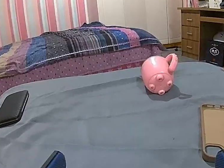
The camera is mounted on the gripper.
the pink piggy bank at x=159, y=74 grasp width: 7.9 centimeters
the black case at x=11, y=108 z-depth: 38.6 centimeters
3D distance between the pink piggy bank at x=159, y=74 and the table at x=110, y=144: 19.8 centimeters
the pink piggy bank at x=159, y=74 z-depth: 40.7 centimeters
deeper of the striped quilt at x=68, y=46 and the table at x=110, y=144: the striped quilt
